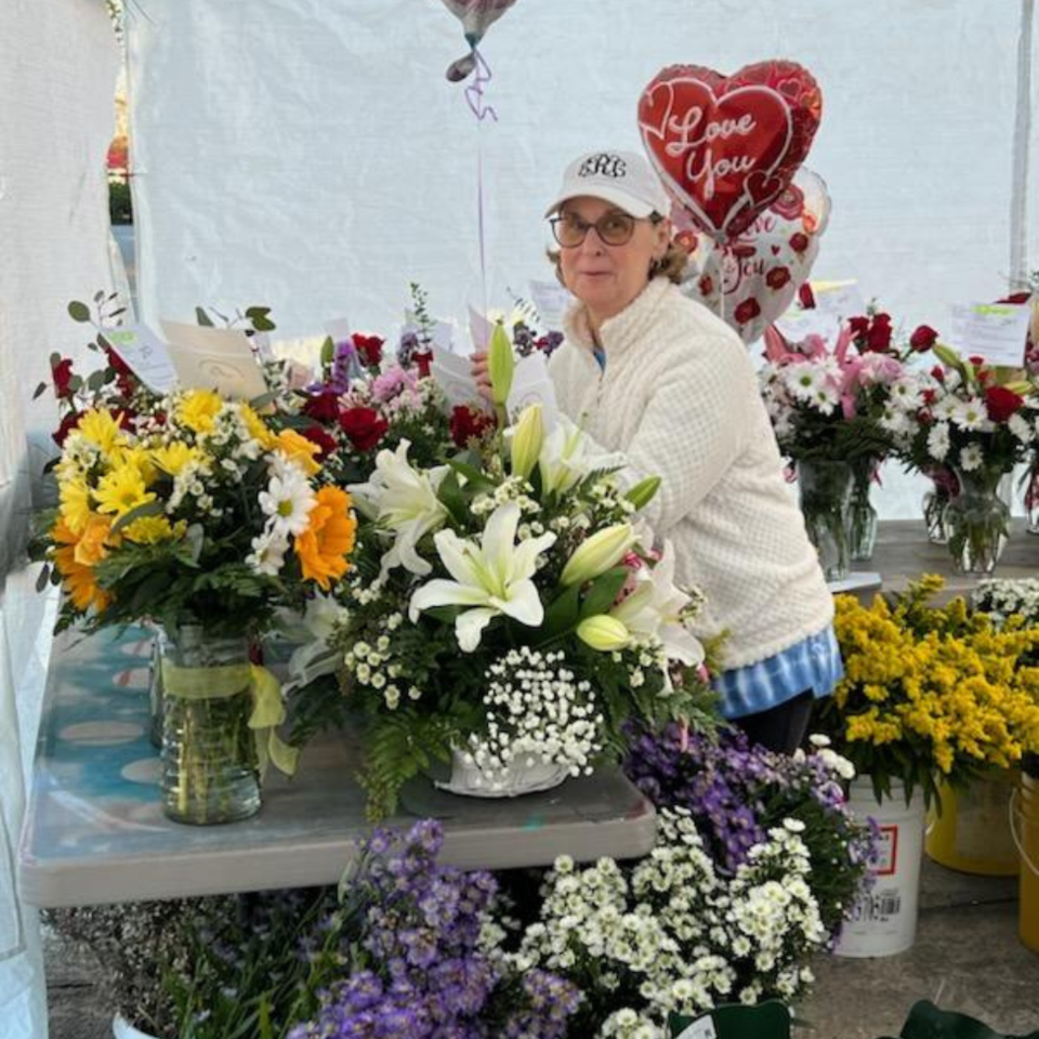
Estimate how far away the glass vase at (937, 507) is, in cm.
344.5
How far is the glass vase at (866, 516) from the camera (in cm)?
329.5
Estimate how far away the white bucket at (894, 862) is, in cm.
274.8
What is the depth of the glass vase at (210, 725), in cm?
143.1
